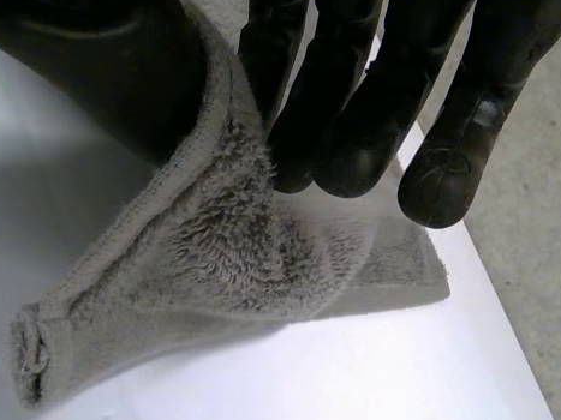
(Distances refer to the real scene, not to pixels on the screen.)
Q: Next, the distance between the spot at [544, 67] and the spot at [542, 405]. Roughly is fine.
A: 40 centimetres.
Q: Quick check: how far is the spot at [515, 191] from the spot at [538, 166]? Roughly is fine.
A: 4 centimetres.
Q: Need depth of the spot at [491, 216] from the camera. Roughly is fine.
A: 60 centimetres.
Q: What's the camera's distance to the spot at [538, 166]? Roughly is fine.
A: 56 centimetres.
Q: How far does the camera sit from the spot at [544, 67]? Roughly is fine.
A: 55 centimetres.
